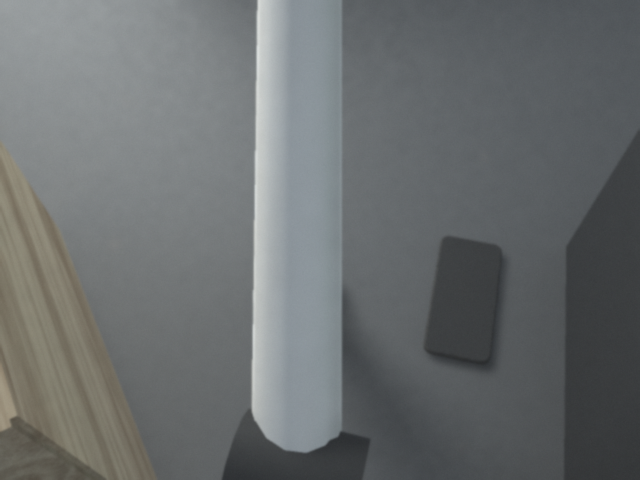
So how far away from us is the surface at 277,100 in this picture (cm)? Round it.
31 cm
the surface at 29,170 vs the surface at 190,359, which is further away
the surface at 29,170
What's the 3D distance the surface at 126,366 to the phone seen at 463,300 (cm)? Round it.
37 cm
